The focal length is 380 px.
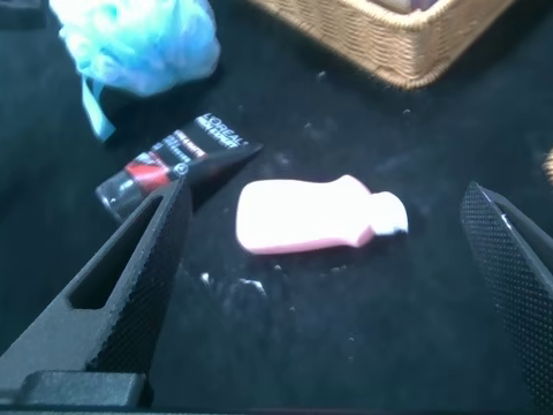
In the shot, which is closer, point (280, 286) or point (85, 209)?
point (280, 286)

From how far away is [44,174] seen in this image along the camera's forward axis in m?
0.405

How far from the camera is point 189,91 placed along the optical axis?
382 millimetres

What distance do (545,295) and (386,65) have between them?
0.846 ft

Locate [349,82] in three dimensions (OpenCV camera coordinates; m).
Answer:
(0.064, -0.108, 0.320)

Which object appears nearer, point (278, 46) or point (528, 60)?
point (528, 60)

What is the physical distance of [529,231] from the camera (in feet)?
0.314

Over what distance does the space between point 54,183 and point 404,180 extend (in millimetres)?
343

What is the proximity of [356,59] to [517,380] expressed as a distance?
0.872 ft

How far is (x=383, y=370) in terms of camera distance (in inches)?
8.95

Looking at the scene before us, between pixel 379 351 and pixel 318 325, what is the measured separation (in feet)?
0.141

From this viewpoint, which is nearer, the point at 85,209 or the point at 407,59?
the point at 407,59

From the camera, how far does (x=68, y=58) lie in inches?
18.66

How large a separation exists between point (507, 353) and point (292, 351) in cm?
13.2

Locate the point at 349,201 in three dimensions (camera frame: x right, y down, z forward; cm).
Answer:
(5.0, -0.4, 25.2)

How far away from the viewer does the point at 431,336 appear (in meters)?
0.225

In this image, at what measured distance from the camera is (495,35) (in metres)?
0.290

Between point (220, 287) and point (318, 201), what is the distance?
0.101 m

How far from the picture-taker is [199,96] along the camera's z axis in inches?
14.76

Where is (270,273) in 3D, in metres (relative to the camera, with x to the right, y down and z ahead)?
(-0.004, 0.049, 0.278)

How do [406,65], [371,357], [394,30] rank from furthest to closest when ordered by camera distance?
1. [406,65]
2. [394,30]
3. [371,357]

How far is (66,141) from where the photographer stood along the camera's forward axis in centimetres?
41.3

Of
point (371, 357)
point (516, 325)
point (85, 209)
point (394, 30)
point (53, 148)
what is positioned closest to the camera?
point (516, 325)
